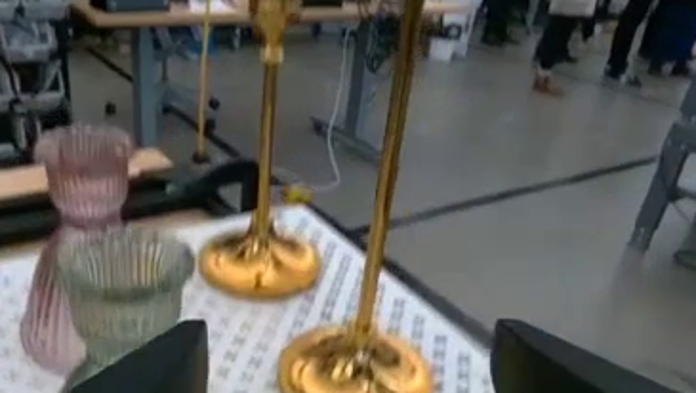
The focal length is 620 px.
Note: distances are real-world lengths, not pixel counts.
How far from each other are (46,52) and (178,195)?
1584 mm

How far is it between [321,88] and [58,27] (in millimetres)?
2279

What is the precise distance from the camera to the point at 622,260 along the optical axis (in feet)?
8.187

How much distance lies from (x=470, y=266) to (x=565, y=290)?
335mm

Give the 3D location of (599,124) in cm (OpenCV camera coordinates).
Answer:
(156.3, -44.1, 407.1)

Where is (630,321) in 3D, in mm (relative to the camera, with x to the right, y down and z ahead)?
(929, 418, 2115)

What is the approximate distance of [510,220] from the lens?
2.694m

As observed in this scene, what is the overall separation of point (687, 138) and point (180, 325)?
8.556ft

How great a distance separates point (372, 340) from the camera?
0.885ft

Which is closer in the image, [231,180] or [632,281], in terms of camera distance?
[231,180]

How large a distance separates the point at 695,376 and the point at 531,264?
65.9 centimetres

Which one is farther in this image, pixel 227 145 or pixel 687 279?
pixel 227 145

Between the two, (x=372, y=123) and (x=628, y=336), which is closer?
(x=628, y=336)

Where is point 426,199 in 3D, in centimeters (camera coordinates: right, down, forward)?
(33.7, 1.6, 279.1)

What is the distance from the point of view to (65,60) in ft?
6.684

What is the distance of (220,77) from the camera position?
4.104 metres

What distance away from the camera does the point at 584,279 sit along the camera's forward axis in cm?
232.4

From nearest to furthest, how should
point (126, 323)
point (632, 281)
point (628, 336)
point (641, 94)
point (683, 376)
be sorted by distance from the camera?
point (126, 323) < point (683, 376) < point (628, 336) < point (632, 281) < point (641, 94)

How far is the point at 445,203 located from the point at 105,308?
8.722 feet

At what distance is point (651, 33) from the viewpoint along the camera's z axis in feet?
15.358

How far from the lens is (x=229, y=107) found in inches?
142.37

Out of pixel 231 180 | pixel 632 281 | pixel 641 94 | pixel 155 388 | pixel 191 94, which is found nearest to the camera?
pixel 155 388

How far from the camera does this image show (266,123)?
0.304m
